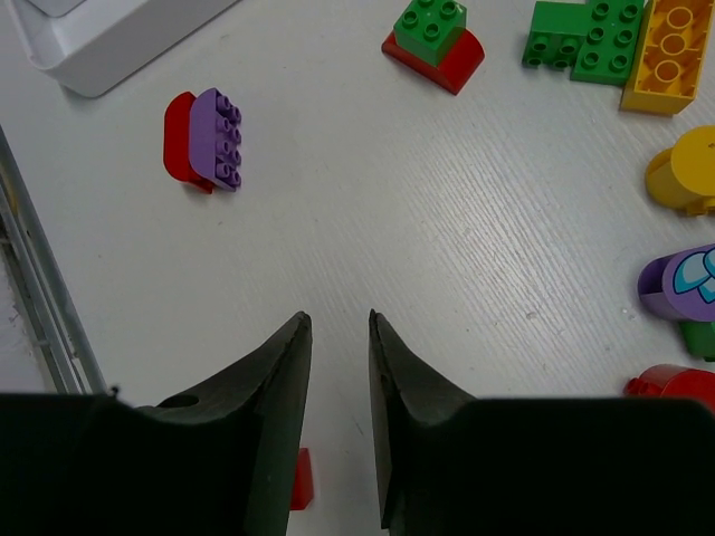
A vertical line starts at the photo's centre and slides sideways. To reach a side edge without ever crossing the green brick at pixel <604, 61>, which way should it slide, left or right?
Answer:
left
Which way should the camera turn, left or right, for the green brick at pixel <604, 61> to still be visible after whatever is at the centre of the current view has left the frame?
Answer:
right
Without any mirroring error, which side of the gripper does the yellow brick at pixel <664, 80> show up on in the camera image, left or right?
Answer:
right
